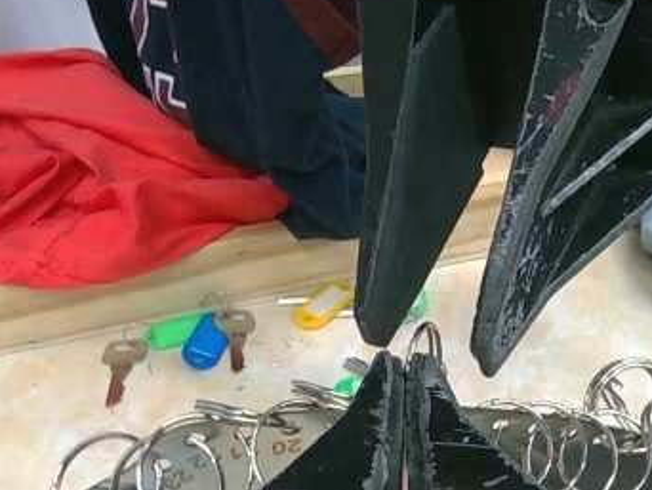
What's the depth of the surface at (487, 73) in this frame, in cm? Answer in JSON.

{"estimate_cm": 19.4}

If I drew a straight line from the surface at (307, 27) to the surface at (203, 145), how long would it be, in cm? Answer in JSON.

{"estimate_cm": 15.8}

Estimate the distance that separates the surface at (614, 201) and the surface at (178, 426). Use cm. Answer in JSON.

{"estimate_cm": 28.9}

Depth to the surface at (479, 227), please. Use cm. Answer in JSON.

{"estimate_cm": 50.8}

Please give distance of the surface at (283, 69) from the surface at (479, 227). Use cm. Answer in JSON.

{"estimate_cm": 21.4}

